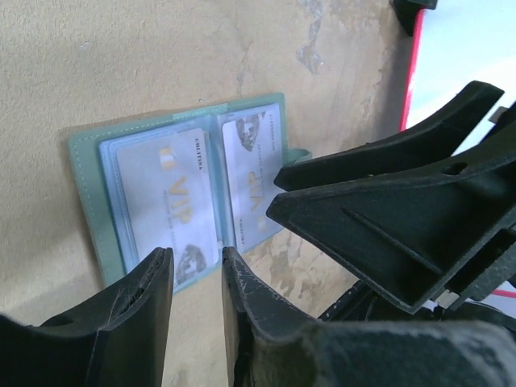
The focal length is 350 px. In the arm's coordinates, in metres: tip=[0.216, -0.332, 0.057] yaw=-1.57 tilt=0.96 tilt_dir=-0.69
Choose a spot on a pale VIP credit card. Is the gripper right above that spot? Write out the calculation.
Pale VIP credit card: pixel (163, 163)
Where the gripper would land: (139, 234)
Offset right in the picture ~ 0.012 m
Offset up in the picture ~ 0.037 m
Picture right, in the arm's axes = (cos(yaw), sin(yaw)) = (cos(-1.57), sin(-1.57)) = (0.001, -1.000)
Picture up, in the arm's axes = (-sin(yaw), cos(yaw)) = (1.000, 0.001)
Move = offset right * picture right + offset up * picture up = 0.012 * (0.001, -1.000) + 0.037 * (1.000, 0.001) = (0.037, -0.012) m
New position = tip + move = (0.216, -0.332) + (0.037, -0.012) = (0.253, -0.344) m
Distance to move = sqrt(0.037**2 + (-0.012)**2) = 0.039 m
Lined up (within 0.02 m)? 0.039 >= 0.02, so no
